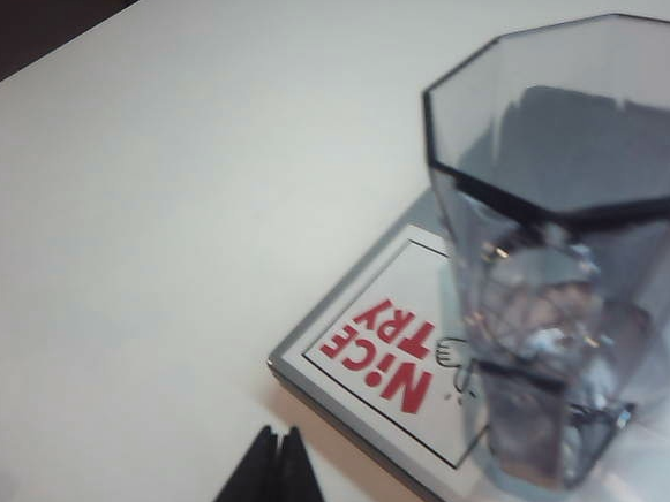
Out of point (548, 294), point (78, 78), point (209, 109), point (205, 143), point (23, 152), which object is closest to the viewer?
point (548, 294)

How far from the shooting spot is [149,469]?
0.225 metres

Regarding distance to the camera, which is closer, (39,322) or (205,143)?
(39,322)

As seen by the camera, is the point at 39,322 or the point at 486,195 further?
the point at 39,322

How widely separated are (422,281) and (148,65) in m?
0.446

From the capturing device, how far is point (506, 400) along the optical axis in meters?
0.111

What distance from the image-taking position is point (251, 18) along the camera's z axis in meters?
0.562

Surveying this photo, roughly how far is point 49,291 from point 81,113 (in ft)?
0.810

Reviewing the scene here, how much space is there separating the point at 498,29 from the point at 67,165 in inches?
14.44

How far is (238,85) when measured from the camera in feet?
1.506

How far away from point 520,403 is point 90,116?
0.495 meters

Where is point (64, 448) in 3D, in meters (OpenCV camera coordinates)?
(-0.125, 0.091, 0.243)

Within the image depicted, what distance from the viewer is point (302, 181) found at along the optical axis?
0.339 metres

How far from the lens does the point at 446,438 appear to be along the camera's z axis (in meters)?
0.182

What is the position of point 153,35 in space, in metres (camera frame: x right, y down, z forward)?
(-0.210, -0.251, 0.607)

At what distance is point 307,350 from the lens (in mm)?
221

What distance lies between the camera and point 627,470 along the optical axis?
16.2cm
